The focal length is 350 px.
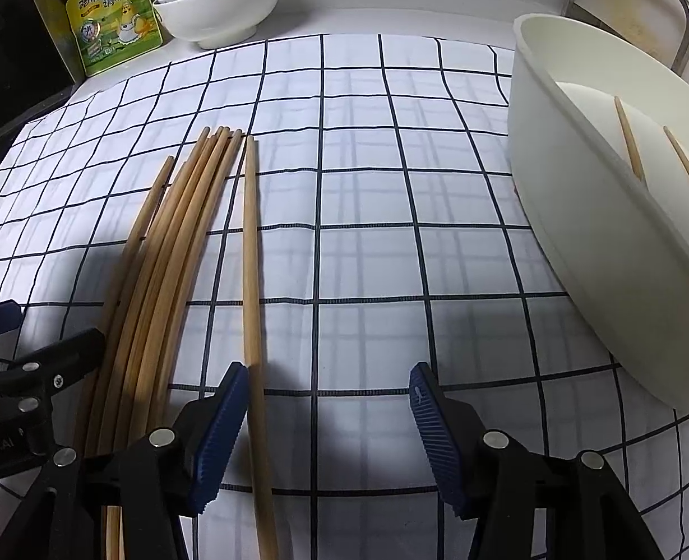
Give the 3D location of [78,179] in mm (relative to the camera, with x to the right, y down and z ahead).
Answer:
(-201, -79, 198)

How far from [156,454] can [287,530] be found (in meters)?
0.067

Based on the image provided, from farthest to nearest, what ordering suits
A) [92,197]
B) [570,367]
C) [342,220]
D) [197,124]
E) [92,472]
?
1. [197,124]
2. [92,197]
3. [342,220]
4. [570,367]
5. [92,472]

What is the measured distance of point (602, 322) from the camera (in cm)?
11.5

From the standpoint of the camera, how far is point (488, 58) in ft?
0.729

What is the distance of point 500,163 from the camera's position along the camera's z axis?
186 millimetres

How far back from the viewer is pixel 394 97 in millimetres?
217

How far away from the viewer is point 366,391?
12.7 centimetres

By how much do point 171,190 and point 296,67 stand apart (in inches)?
5.68

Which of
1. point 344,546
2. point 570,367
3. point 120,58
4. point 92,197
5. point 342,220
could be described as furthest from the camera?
point 120,58

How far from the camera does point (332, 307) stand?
144 mm

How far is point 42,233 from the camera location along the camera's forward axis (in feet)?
0.576

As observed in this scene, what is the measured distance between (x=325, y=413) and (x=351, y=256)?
0.070 metres

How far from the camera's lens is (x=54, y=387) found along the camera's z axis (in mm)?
91

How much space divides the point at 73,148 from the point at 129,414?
9.96 inches

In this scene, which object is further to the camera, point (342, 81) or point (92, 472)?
point (342, 81)

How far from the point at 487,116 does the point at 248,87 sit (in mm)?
178

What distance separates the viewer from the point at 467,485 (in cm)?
6.4

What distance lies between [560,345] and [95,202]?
0.281 m

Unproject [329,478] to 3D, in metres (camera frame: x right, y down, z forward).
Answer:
(-0.005, 0.073, 0.111)

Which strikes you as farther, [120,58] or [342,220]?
[120,58]

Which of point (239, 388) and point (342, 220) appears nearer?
point (239, 388)

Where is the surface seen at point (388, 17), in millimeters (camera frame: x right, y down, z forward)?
(55, -310, 318)
